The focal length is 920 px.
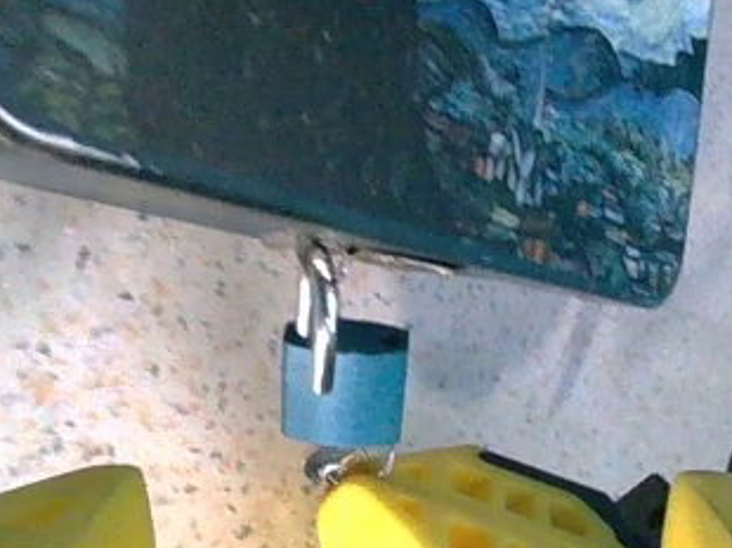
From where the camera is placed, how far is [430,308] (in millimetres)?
262

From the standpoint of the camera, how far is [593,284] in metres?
0.174

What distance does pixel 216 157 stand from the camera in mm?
101

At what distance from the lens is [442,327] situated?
267mm

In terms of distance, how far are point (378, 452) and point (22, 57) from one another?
0.453ft

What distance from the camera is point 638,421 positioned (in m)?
0.380

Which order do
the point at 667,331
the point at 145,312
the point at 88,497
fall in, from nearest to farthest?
1. the point at 88,497
2. the point at 145,312
3. the point at 667,331

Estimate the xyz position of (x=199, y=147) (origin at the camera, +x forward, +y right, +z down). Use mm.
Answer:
(99, -18, -14)

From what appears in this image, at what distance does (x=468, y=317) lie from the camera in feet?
0.911

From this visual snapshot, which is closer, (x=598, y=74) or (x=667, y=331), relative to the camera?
(x=598, y=74)

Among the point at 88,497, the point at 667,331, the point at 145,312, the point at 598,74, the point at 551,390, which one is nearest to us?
the point at 88,497

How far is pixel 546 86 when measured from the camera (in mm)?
153

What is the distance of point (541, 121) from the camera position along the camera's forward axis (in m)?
0.154

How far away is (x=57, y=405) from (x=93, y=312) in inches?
0.70

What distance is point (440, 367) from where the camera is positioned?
26.8cm

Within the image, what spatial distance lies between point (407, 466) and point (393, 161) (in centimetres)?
10.2

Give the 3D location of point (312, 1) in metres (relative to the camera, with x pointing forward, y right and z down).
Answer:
(0.110, -0.006, -0.033)

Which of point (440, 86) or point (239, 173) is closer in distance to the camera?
point (239, 173)

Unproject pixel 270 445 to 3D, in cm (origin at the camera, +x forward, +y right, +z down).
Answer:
(21.9, -2.2, 3.9)

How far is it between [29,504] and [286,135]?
4.9 centimetres

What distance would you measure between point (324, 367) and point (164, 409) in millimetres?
41

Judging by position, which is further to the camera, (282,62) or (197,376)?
(197,376)

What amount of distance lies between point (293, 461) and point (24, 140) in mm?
153
